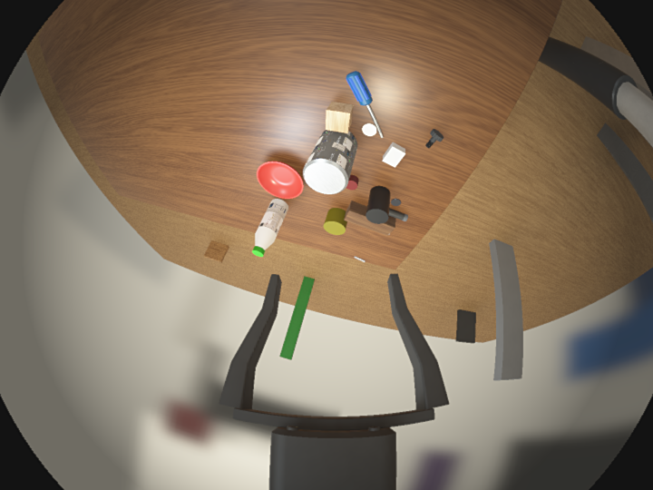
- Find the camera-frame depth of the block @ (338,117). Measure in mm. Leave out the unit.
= 311
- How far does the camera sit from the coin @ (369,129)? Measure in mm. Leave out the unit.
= 351
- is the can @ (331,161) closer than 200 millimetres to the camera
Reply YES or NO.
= NO
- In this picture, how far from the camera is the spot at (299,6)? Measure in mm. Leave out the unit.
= 185
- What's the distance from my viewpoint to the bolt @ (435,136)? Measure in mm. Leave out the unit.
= 304
